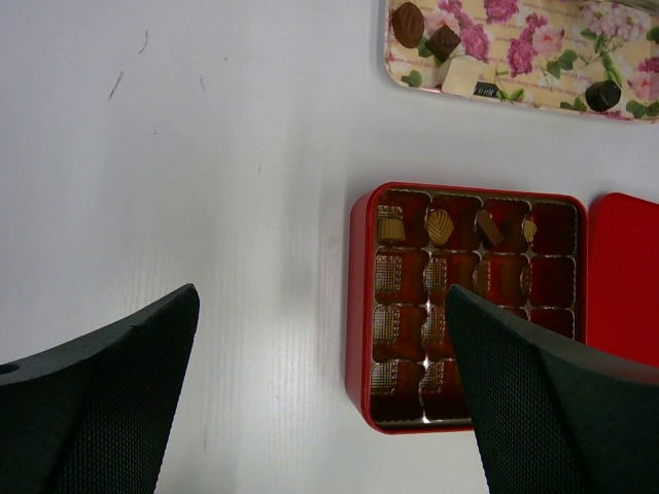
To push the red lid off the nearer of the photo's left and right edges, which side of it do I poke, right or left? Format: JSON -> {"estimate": "left"}
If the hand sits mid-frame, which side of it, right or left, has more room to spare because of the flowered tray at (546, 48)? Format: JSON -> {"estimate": "left"}
